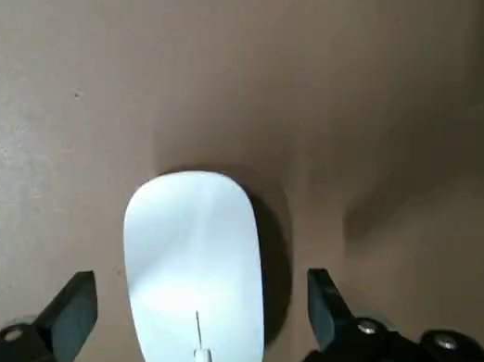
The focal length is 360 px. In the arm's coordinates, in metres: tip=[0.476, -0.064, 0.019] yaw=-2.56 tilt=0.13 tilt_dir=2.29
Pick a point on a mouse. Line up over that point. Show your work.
Mouse: pixel (193, 263)
Going straight down, the gripper lands at: (205, 274)
Gap right in the image: about -0.004 m
Gap up in the image: about 0.006 m
Image right, in the arm's axes = (cos(yaw), sin(yaw)) = (cos(-2.56), sin(-2.56)) = (-0.836, -0.549)
Image up, in the arm's axes = (-sin(yaw), cos(yaw)) = (0.549, -0.836)
Move = gap right * image right + gap up * image up = -0.004 * (-0.836, -0.549) + 0.006 * (0.549, -0.836) = (0.007, -0.003) m
Goal = tip + move = (0.476, -0.064) + (0.007, -0.003) = (0.483, -0.067) m
Length of the move = sqrt(0.007^2 + (-0.003)^2) = 0.008 m
Lined up before moving (within 0.02 m)? 0.008 < 0.02, so yes
